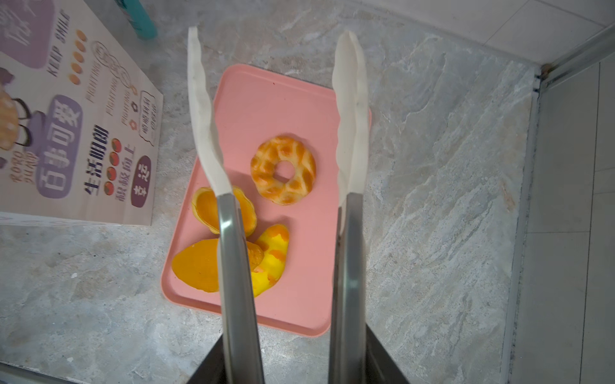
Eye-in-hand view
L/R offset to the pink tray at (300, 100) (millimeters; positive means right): 12
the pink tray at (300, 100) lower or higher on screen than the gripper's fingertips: higher
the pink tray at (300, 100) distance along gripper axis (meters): 0.361
